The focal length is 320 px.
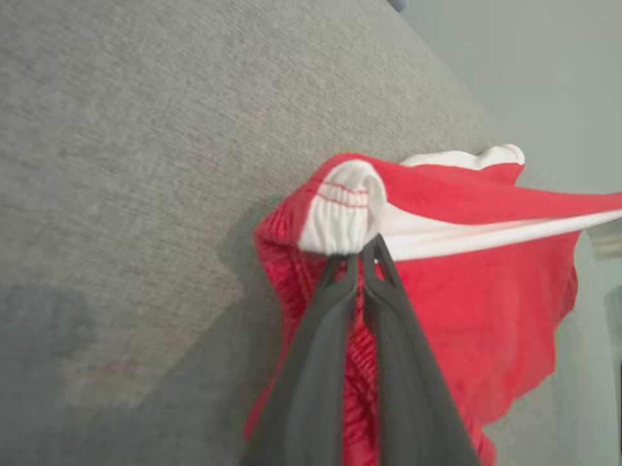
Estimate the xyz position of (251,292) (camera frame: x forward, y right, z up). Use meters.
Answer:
(0.120, -0.022, -0.022)

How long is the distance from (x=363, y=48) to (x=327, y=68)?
0.144 ft

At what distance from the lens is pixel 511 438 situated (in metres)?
0.206

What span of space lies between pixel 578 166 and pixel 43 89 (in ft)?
3.528

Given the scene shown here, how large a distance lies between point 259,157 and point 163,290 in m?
0.061

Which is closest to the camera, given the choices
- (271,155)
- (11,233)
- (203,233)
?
(11,233)

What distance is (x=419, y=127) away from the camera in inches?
8.16

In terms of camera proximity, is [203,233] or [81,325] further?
[203,233]

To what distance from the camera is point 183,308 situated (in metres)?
0.108

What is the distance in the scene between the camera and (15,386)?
0.084m

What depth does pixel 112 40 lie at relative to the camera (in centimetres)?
10.9

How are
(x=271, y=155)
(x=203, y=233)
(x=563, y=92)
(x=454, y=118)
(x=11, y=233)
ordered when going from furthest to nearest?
(x=563, y=92), (x=454, y=118), (x=271, y=155), (x=203, y=233), (x=11, y=233)

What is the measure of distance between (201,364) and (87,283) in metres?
0.041

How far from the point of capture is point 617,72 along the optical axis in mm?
516

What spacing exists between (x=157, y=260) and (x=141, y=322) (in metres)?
0.019

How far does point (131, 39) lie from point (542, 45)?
687 mm

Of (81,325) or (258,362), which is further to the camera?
(258,362)

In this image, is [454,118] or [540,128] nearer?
[454,118]

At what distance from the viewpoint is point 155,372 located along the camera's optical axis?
0.332 ft

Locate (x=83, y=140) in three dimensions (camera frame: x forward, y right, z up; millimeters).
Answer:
(100, -67, 28)

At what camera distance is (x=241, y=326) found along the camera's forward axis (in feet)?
0.383

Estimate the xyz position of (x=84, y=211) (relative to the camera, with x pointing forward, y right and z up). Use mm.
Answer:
(97, -65, 6)

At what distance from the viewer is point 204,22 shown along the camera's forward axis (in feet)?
0.423
